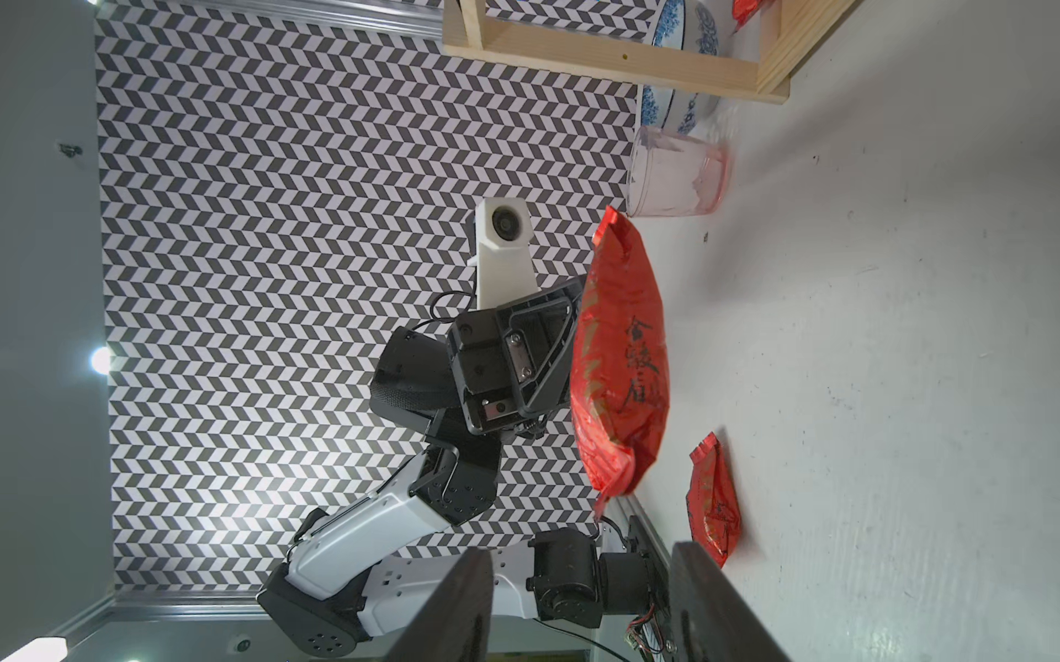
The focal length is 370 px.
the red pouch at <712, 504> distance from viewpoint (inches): 10.4
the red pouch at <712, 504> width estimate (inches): 1.4
